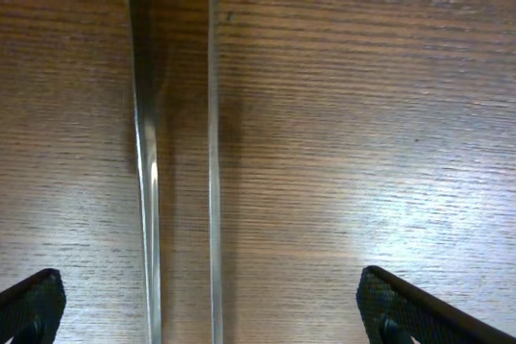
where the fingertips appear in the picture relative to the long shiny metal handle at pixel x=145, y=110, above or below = below
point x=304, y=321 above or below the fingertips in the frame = below
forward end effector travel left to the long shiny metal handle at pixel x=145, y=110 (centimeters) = 3.4
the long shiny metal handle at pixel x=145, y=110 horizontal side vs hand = left
